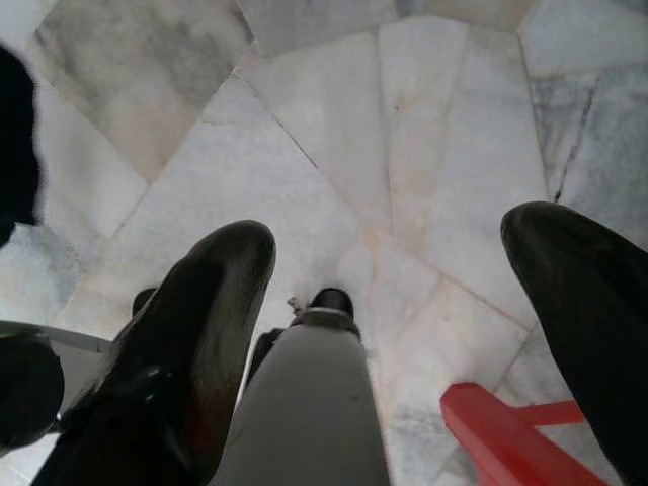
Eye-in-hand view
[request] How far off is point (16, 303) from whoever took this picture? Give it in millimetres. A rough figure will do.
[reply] Looks like 613 millimetres.
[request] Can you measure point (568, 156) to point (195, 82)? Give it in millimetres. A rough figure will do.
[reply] approx 584 millimetres
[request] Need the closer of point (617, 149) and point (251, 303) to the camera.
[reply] I'd say point (251, 303).
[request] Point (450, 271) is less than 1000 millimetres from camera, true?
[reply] yes
